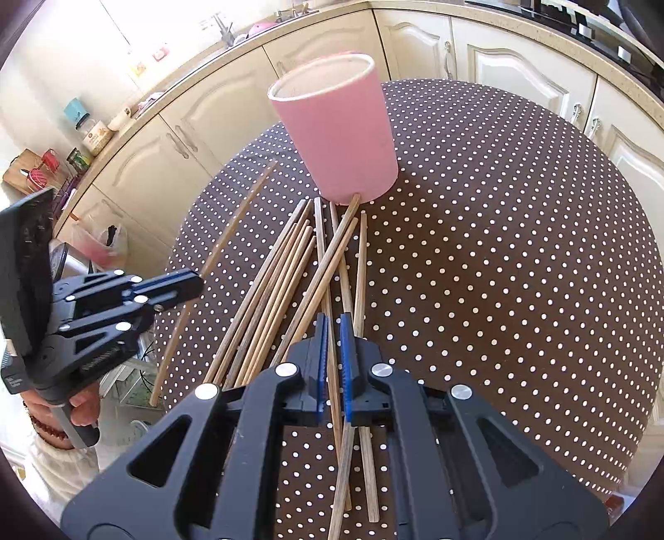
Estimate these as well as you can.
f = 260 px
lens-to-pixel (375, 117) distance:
16.4 centimeters
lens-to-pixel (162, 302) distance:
13.9 centimeters
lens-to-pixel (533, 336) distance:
11.9 centimeters
